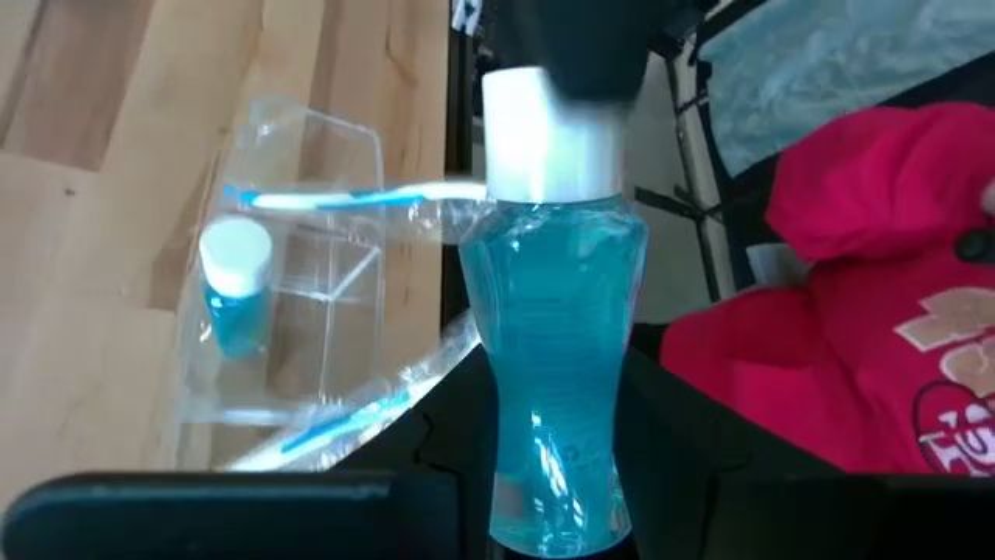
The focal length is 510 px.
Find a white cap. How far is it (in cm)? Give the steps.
Position in the image: (551, 139)
Edges: (485, 137), (624, 131)
Span in pixels = √((624 - 485)² + (137 - 131)²) = 139 px
True span ≈ 2.2 cm
Depth = focal length · true span / span in pixels = 510 · 2.2 / 139 = 8.1 cm
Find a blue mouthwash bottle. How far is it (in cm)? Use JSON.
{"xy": [551, 254], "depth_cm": 7.9}
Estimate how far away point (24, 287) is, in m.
0.215
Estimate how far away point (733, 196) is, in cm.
211.3
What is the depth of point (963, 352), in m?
0.504
